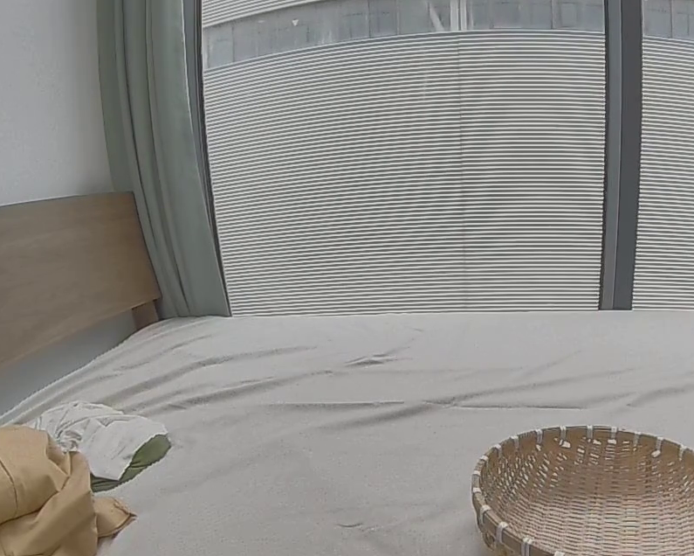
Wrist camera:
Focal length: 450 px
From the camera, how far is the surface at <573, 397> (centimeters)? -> About 69.3 centimeters.
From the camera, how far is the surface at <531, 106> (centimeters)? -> About 136.7 centimeters.
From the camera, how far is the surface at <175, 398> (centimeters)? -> About 94.1 centimeters.
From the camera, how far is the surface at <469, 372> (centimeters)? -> About 86.8 centimeters.
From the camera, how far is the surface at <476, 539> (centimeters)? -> About 40.6 centimeters.
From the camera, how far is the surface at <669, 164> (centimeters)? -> About 114.8 centimeters.
